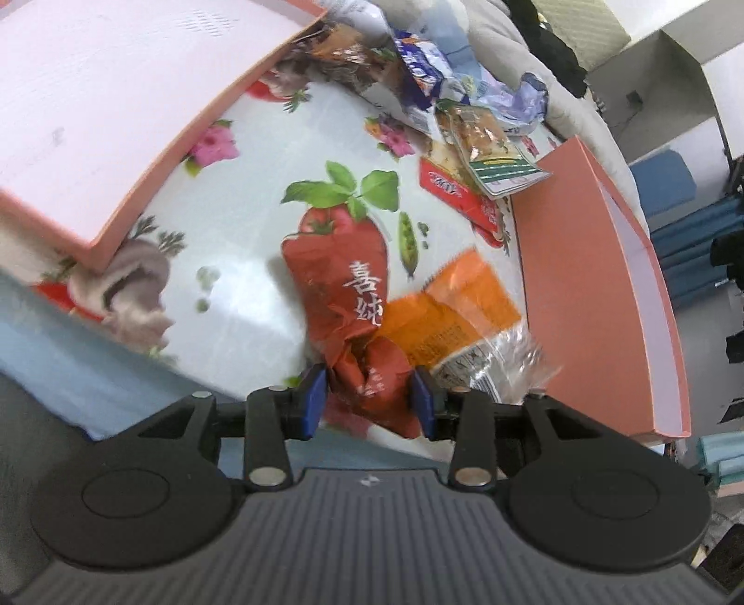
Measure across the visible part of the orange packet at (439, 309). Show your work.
Physical size: about 3.9 cm
Opposite edges: (425, 287), (466, 348)
Size in the image = sqrt((466 - 425)^2 + (348 - 287)^2) = 73 px
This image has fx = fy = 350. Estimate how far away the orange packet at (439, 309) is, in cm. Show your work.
Depth = focal length * physical size / size in the image = 350 * 3.9 / 73 = 18.7 cm
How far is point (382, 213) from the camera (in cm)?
26.0
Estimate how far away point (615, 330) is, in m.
0.234
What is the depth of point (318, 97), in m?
0.270
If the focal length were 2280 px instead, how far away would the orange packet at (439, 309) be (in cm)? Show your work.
Depth = focal length * physical size / size in the image = 2280 * 3.9 / 73 = 121.8 cm
